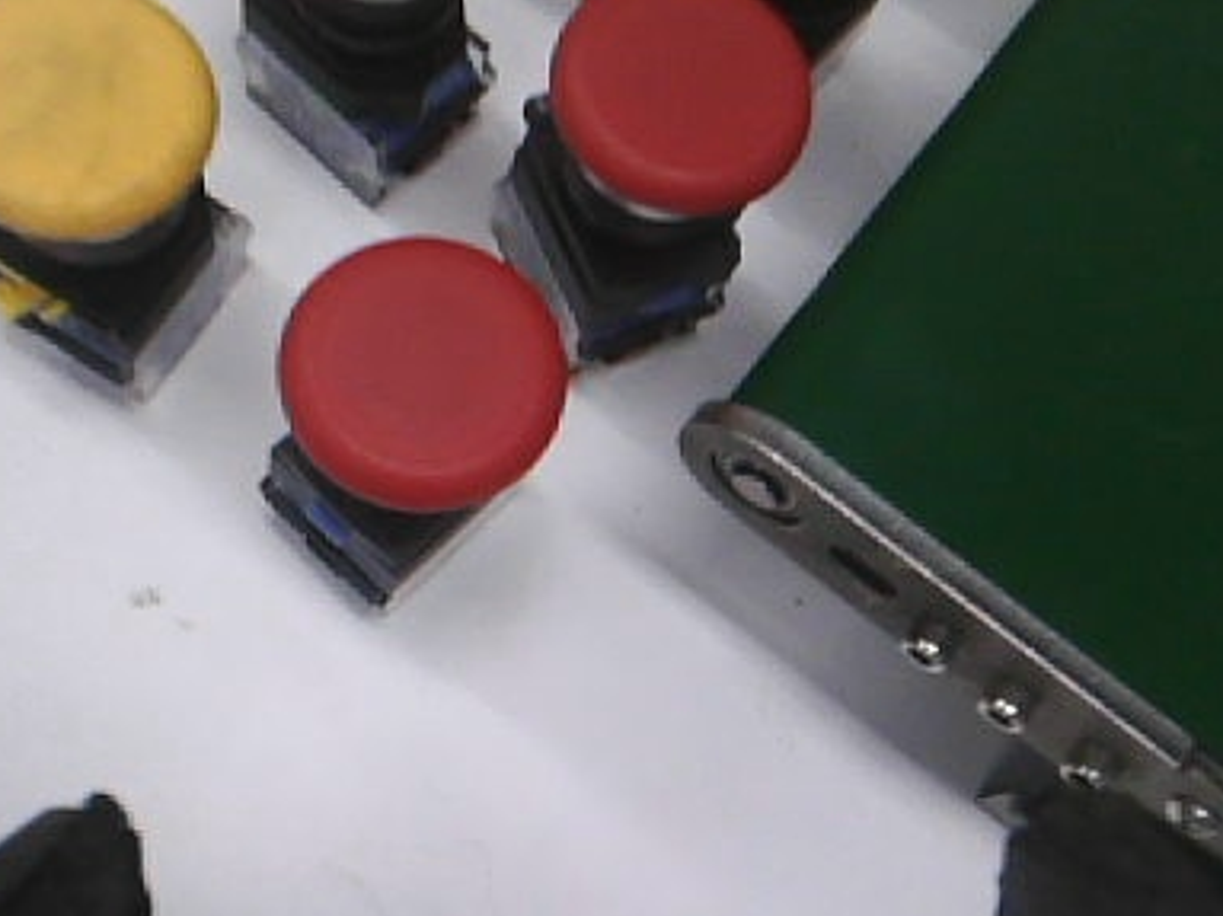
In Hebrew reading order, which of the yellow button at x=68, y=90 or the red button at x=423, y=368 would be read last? the yellow button
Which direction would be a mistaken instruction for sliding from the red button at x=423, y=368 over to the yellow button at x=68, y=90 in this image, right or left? right
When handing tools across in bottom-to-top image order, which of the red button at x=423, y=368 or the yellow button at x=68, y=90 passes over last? the yellow button
